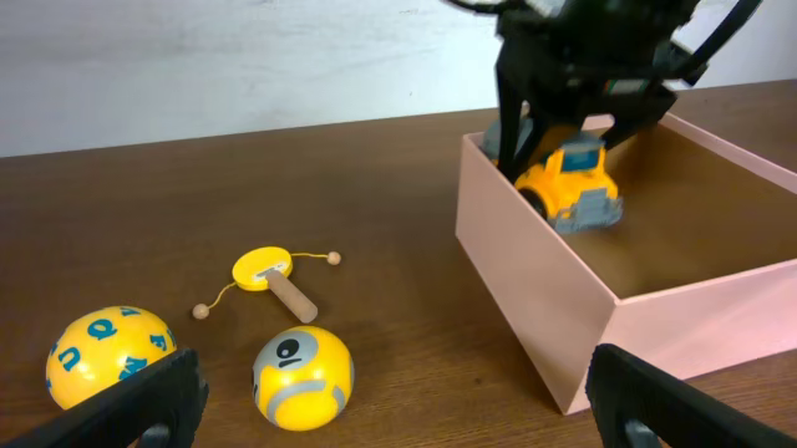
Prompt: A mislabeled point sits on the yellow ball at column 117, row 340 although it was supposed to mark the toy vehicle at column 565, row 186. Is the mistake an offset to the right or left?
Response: Left

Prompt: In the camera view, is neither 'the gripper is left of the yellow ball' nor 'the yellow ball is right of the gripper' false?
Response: No

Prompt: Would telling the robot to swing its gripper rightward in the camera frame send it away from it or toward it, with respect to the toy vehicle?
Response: Toward it

